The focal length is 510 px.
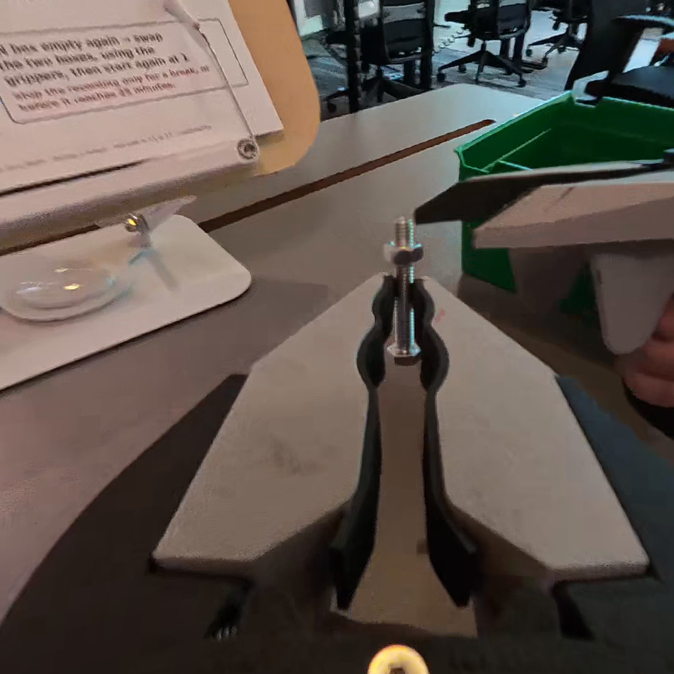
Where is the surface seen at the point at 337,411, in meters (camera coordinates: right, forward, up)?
(0.001, 0.089, -0.013)

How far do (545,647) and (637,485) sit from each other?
0.102 ft

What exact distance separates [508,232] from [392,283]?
0.04 meters

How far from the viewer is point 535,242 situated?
0.460 feet

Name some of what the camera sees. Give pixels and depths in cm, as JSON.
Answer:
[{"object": "white stand", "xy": [60, 312], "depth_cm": 37.8}, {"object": "small silver bolt", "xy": [405, 312], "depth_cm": 13.3}, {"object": "nut", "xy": [403, 254], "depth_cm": 13.9}, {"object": "green bin", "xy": [526, 140], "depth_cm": 42.4}]

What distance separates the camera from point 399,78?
3652 mm

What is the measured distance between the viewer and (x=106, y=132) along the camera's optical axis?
0.921 ft

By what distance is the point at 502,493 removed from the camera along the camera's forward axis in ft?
0.23

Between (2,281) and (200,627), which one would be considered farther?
(2,281)

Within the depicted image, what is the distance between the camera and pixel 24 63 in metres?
0.27

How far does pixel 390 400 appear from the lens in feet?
0.99

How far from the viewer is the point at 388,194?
1.739 ft

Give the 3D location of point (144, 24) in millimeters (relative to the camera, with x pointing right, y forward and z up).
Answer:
(-102, 293, 172)

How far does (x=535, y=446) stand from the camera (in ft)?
0.25

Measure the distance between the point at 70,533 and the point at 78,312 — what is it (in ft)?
1.10

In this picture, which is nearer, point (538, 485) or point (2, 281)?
point (538, 485)

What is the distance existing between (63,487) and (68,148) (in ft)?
0.55
